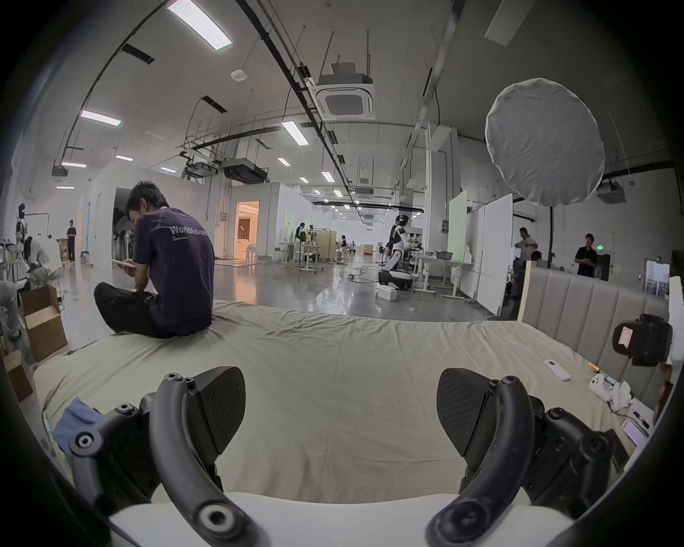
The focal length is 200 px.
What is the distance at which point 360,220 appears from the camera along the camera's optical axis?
730.2 centimetres

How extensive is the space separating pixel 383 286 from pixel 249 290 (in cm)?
236.0

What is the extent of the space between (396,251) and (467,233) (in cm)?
163.4

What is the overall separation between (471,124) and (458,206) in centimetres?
333.7

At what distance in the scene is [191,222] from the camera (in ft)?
2.239

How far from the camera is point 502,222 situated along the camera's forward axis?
2.297m

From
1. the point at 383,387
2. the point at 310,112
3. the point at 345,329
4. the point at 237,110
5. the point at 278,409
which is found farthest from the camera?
the point at 237,110

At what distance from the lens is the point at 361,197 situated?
7416 mm

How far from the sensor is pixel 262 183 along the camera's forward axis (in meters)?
6.786

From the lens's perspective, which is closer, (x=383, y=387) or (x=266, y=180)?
(x=383, y=387)

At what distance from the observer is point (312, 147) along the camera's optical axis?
620.0cm

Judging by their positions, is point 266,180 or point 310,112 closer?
point 310,112

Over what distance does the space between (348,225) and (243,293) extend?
5.115m

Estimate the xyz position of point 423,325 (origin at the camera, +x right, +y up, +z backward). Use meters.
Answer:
(0.404, -0.253, -0.941)

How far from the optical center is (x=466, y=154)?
519.4 cm

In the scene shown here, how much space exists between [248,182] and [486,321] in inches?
318.29

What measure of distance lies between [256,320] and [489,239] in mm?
3500

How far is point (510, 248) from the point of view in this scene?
2.086 metres

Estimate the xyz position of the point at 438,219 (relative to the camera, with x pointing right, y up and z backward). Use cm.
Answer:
(283.7, 161.4, -544.0)

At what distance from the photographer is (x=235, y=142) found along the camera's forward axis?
5.635m

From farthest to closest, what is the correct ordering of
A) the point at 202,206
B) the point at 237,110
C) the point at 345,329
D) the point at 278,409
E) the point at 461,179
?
the point at 202,206 → the point at 461,179 → the point at 237,110 → the point at 345,329 → the point at 278,409

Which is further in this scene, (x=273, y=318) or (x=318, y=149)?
(x=318, y=149)

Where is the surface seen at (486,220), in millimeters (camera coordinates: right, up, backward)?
(2474, 918, -2835)
